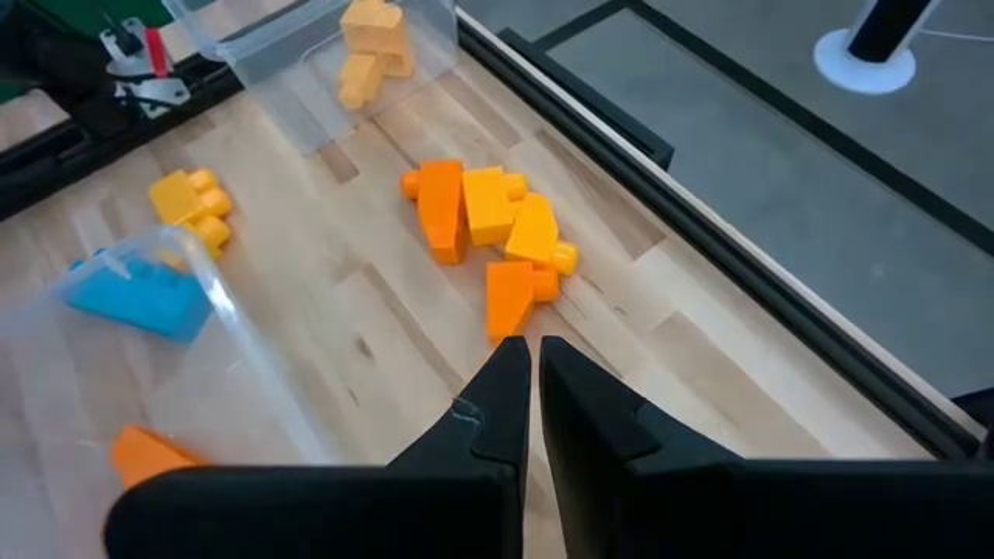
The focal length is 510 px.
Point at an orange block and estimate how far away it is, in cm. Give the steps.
Pixel: (522, 284)
Edges: (522, 261), (522, 326)
Size in the image = 326 - 261 = 65 px
Real size: about 5.3 cm
Distance = focal length * real size / size in the image = 510 * 5.3 / 65 = 41.6 cm
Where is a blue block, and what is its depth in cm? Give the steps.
Pixel: (157, 302)
Edges: (131, 324), (150, 262)
Size in the image = sqrt((150 - 131)^2 + (324 - 262)^2) = 65 px
Real size: about 5.6 cm
Distance = focal length * real size / size in the image = 510 * 5.6 / 65 = 43.9 cm
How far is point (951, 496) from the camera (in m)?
0.035
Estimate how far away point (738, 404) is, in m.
0.376
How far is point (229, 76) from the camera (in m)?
0.572
